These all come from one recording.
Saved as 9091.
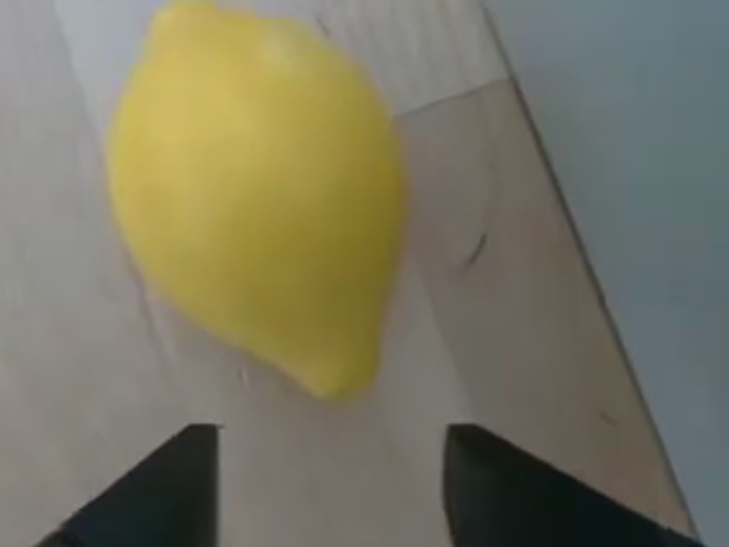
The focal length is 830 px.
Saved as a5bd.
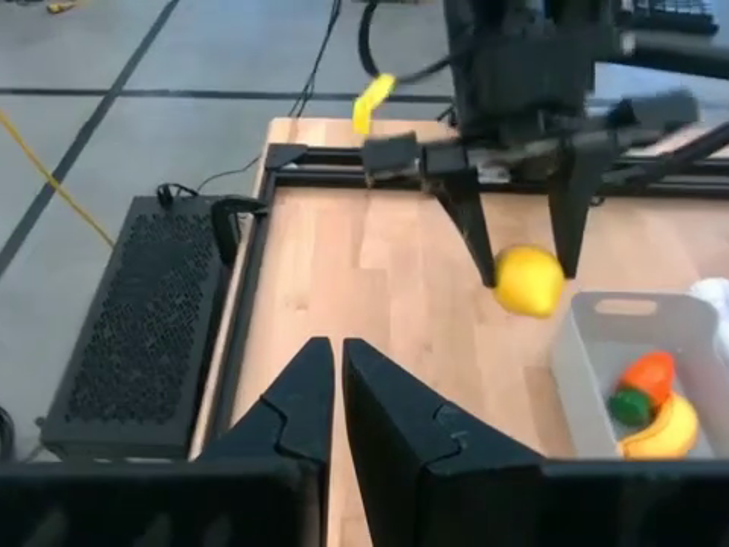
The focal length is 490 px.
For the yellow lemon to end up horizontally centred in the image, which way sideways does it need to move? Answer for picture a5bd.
left
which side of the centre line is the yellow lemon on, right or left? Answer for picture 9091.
left
